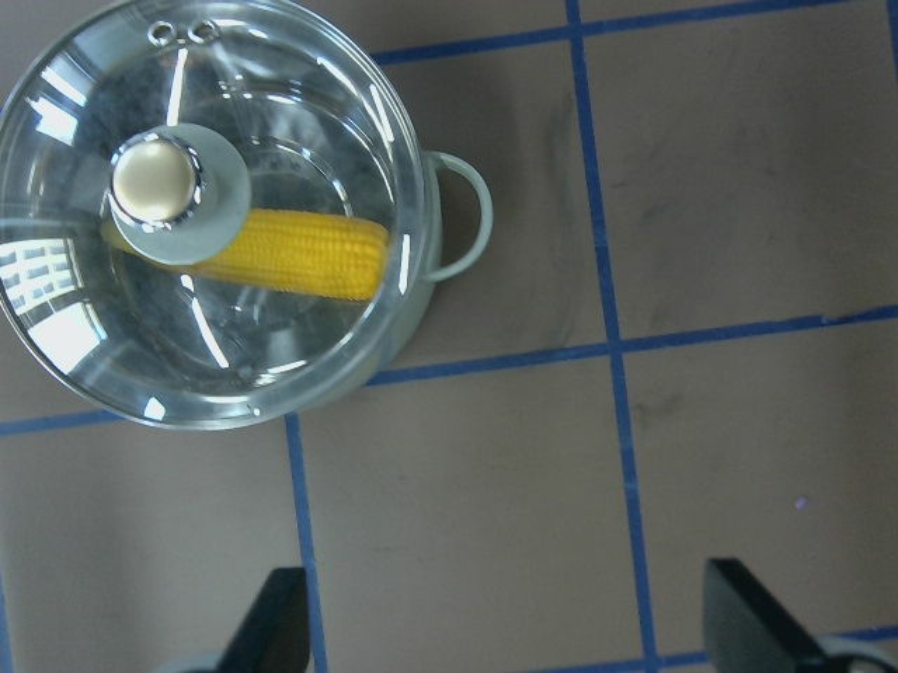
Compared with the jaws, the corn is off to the left.
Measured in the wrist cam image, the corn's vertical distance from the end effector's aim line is 3 inches up.
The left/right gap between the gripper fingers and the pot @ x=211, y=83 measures 6 inches to the left.
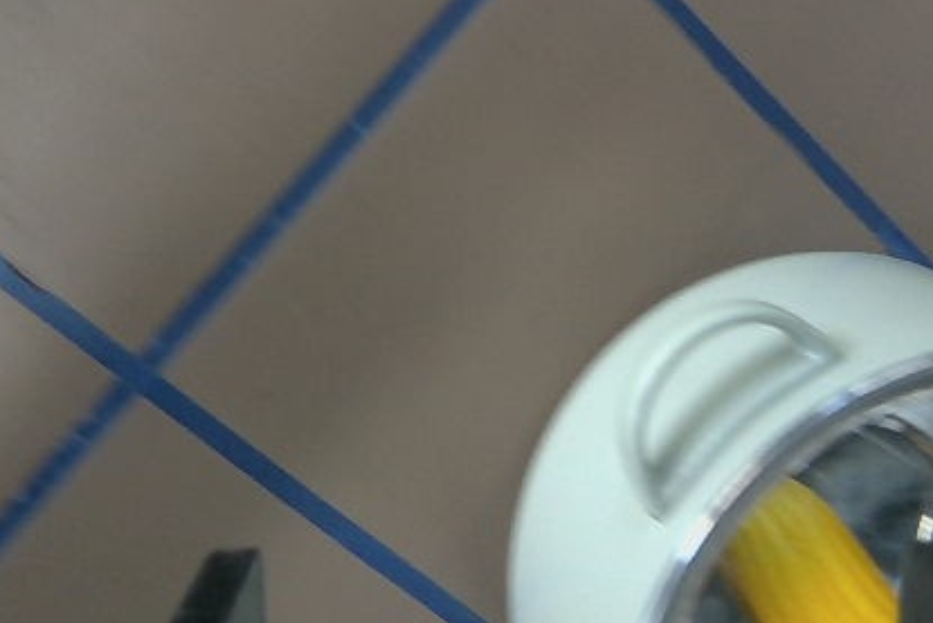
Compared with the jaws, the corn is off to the right.
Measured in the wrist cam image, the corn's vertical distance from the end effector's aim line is 4 inches down.
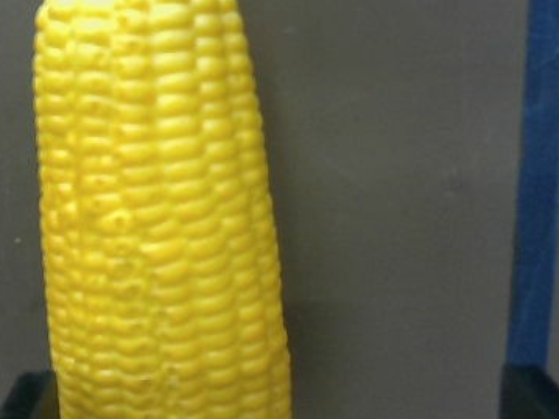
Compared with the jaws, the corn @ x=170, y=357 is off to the left.
